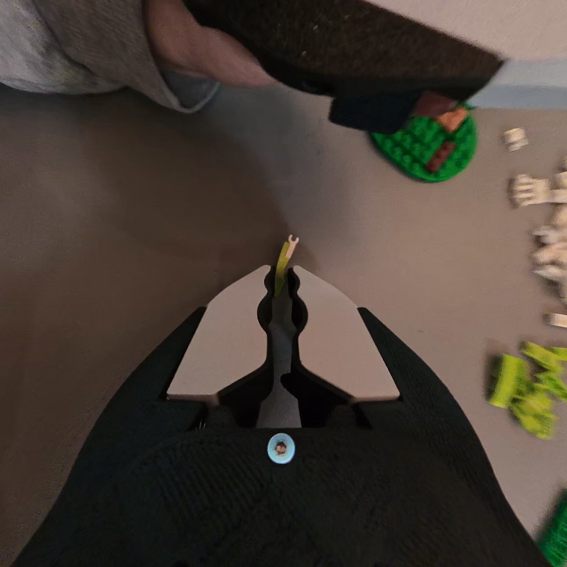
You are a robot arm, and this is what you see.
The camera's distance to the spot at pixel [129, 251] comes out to 14.4 cm.
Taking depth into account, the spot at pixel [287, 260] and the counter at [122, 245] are 10.0 cm apart.
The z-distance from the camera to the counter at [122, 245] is 14.4 cm.
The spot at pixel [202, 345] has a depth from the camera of 7.9 cm.
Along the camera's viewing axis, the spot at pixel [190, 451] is 4.9 cm out.
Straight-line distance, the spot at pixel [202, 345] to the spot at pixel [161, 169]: 12.6 cm.
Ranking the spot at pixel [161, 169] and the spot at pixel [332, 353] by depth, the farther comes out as the spot at pixel [161, 169].
